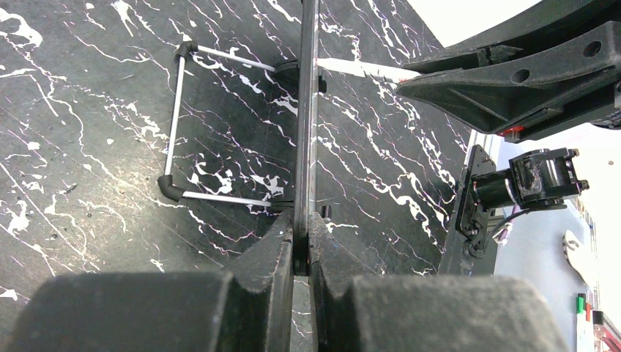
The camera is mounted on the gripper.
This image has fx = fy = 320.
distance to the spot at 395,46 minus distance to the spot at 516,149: -15.3 centimeters
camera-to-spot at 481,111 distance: 22.8 centimeters
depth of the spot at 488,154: 62.0 centimeters
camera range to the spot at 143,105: 27.9 centimeters
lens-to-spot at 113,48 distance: 27.7 centimeters
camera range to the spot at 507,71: 18.8 centimeters
